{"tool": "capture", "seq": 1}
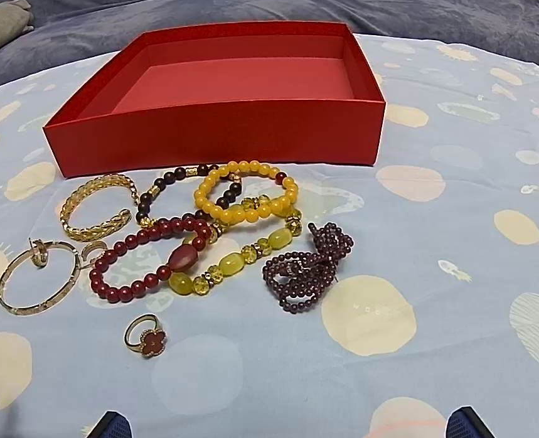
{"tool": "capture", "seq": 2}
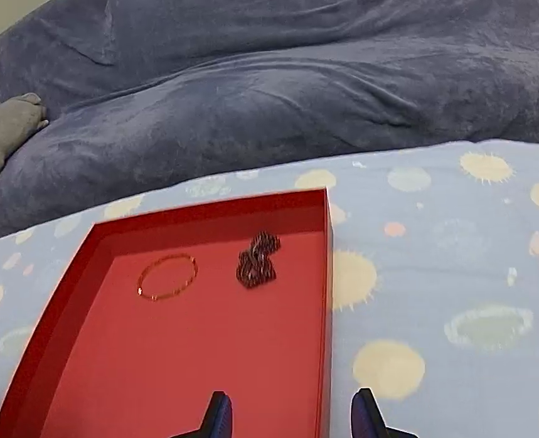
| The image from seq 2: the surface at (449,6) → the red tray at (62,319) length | 122.8cm |
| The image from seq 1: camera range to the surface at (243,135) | 26.0cm |
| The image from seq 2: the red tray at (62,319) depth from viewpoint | 31.4cm |
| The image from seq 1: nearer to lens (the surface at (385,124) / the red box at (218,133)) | The red box at (218,133) |
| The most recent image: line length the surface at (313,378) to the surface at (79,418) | 19.1cm |
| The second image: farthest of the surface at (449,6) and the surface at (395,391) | The surface at (449,6) |
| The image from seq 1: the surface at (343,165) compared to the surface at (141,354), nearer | The surface at (141,354) |
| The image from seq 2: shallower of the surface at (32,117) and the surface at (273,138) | The surface at (273,138) |
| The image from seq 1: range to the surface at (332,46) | 43.5cm |
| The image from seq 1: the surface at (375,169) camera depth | 27.0cm |
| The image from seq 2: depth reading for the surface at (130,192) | 93.9cm |
